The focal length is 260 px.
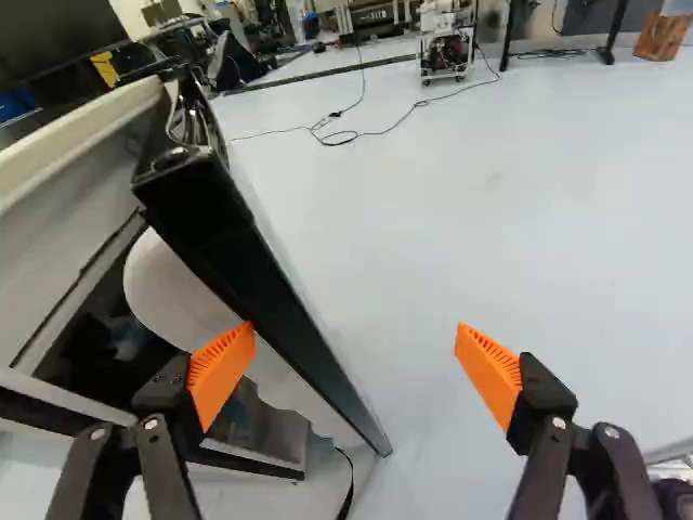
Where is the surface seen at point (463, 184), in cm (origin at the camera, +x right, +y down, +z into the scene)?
(58.7, -47.3, 142.3)

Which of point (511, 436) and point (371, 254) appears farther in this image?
point (371, 254)

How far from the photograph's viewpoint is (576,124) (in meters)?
1.644

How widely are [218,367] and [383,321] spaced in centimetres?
82.8

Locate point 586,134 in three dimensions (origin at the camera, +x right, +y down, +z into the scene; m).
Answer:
(1.392, -0.827, 1.541)

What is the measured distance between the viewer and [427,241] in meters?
1.181

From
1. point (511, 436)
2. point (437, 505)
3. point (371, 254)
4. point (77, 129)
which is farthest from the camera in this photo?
point (371, 254)

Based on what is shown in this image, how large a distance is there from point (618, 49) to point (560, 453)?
4.202 m

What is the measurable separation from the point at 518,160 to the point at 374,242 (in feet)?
3.317

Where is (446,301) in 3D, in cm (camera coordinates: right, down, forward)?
(32.9, 11.4, 95.3)

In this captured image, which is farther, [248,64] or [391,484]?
[248,64]

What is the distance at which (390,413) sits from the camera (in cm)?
72.7

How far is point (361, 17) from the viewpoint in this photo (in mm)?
4604

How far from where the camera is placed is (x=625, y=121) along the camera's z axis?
1.565 metres

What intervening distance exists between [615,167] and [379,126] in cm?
159.7

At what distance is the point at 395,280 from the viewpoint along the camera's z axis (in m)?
1.061

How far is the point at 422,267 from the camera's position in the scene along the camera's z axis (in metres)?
1.085

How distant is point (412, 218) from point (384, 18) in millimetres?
5268

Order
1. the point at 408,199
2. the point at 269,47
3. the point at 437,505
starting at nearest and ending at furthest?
the point at 437,505
the point at 408,199
the point at 269,47

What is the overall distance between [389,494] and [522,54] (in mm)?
4048

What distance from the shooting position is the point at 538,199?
123.5cm

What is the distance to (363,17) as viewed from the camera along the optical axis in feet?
15.067
